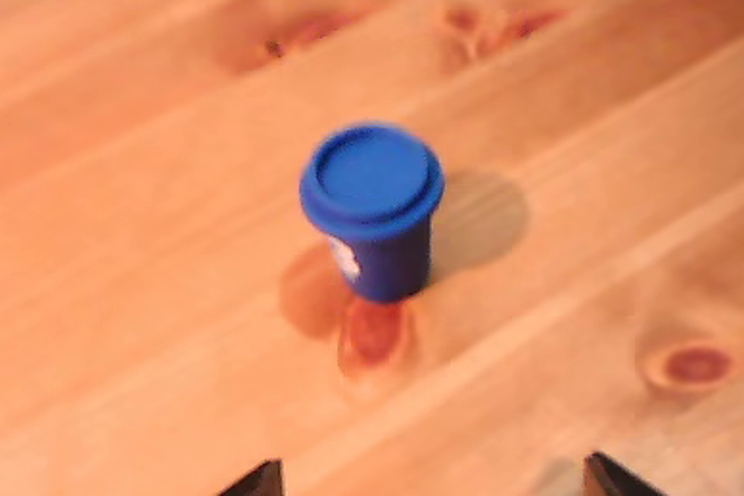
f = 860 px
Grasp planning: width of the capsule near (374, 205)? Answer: Around 3.4 cm across.
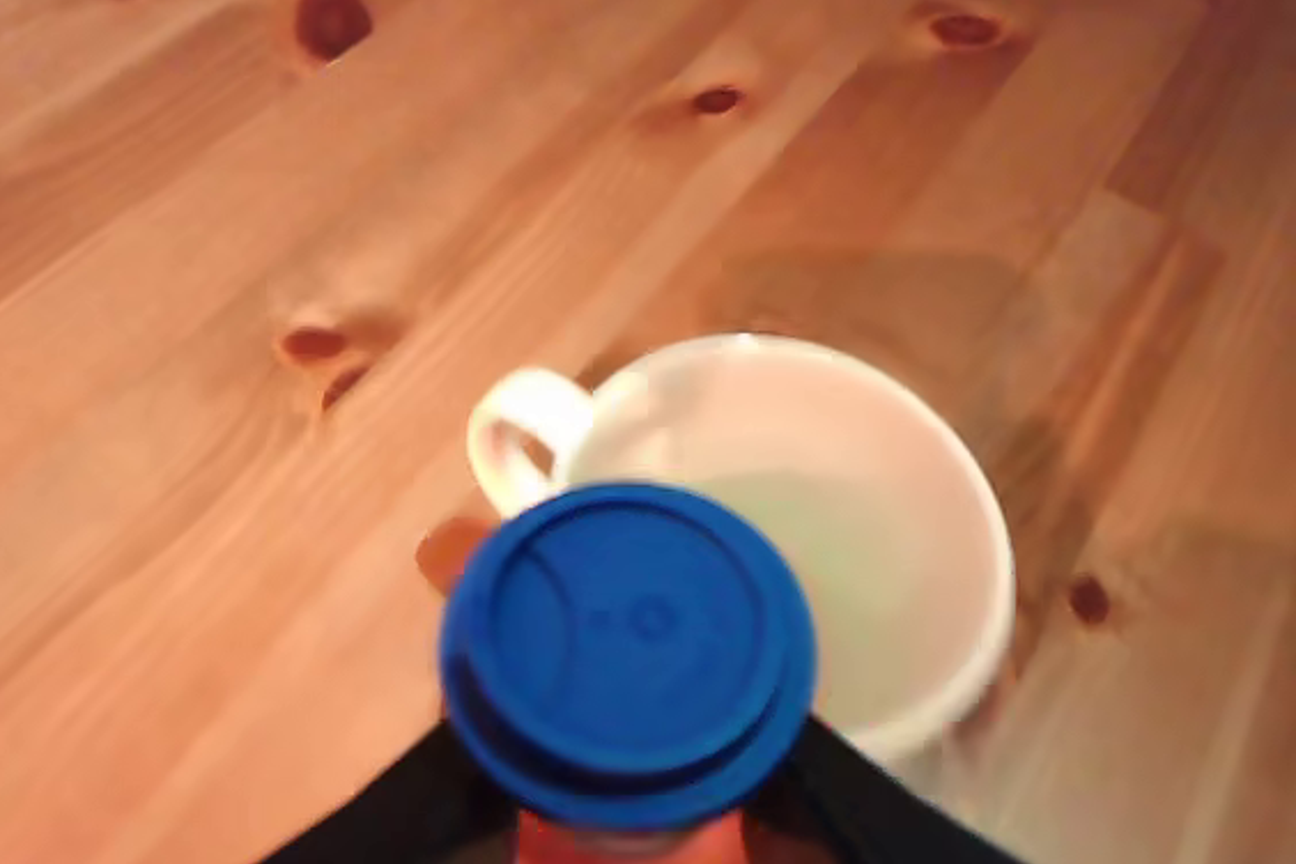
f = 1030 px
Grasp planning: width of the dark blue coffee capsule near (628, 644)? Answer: Around 3.4 cm across.
